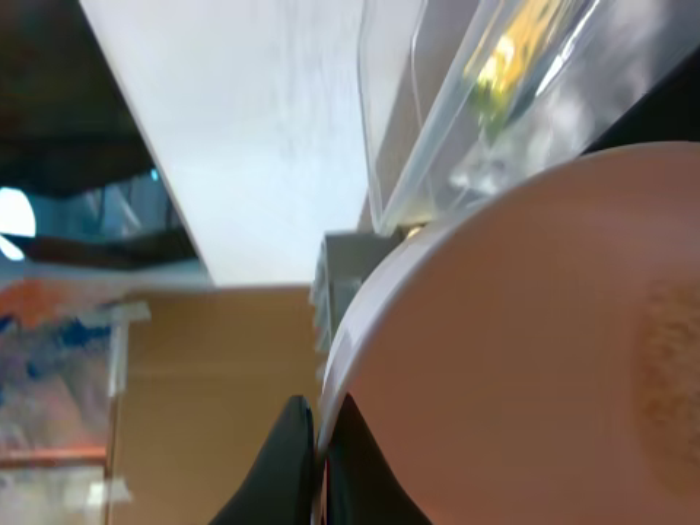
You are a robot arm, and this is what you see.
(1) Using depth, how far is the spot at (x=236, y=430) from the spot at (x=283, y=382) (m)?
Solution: Approx. 0.157 metres
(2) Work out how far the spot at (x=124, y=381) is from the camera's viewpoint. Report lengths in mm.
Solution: Approx. 1112 millimetres
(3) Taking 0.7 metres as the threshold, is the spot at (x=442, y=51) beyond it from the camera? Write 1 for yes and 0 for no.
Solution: 0
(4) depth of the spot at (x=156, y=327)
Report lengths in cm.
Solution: Approx. 115.9 centimetres
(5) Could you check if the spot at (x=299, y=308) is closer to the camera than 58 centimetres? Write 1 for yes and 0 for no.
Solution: 0
